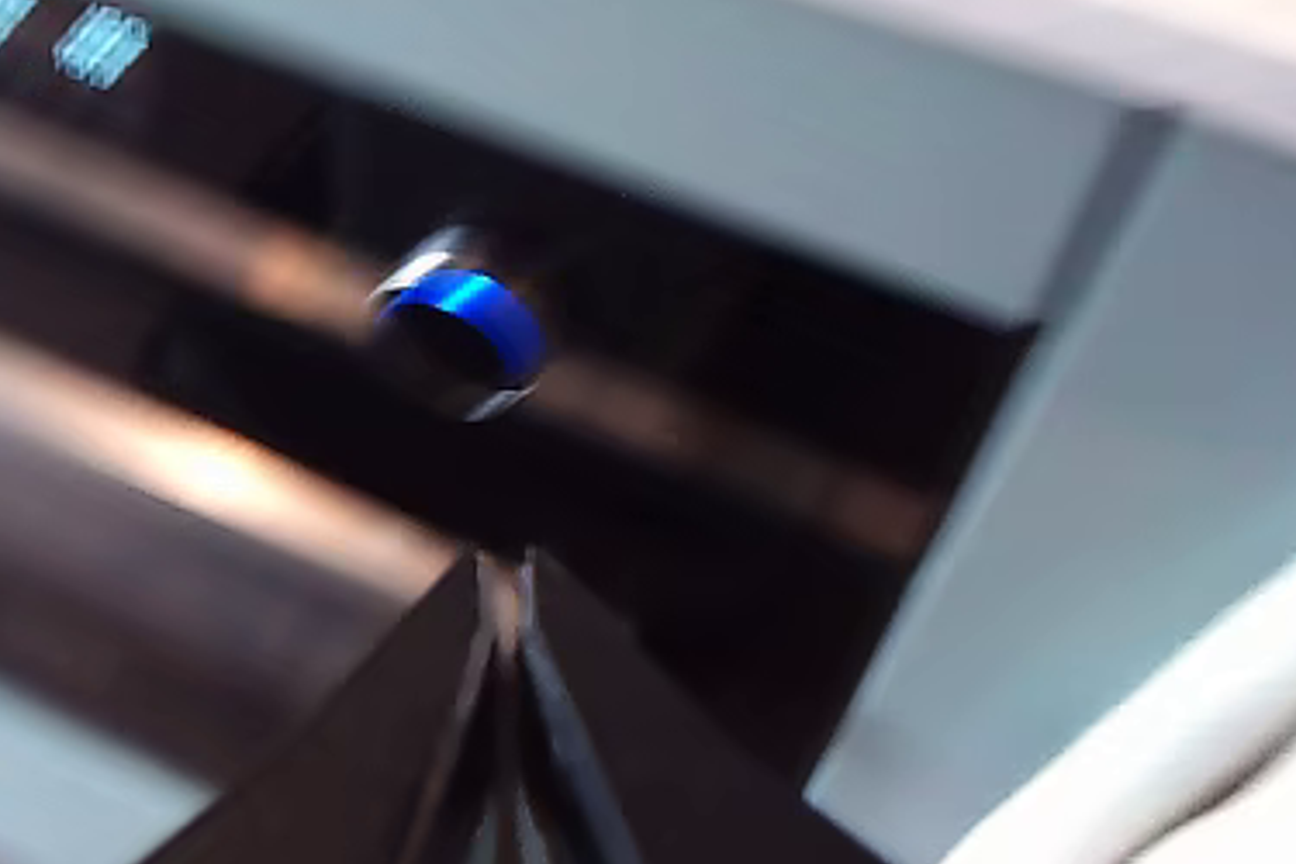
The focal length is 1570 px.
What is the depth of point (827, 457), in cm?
41.2
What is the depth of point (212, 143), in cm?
43.9
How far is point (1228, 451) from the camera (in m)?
0.334
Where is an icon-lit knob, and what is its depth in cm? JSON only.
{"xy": [461, 340], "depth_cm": 42.3}
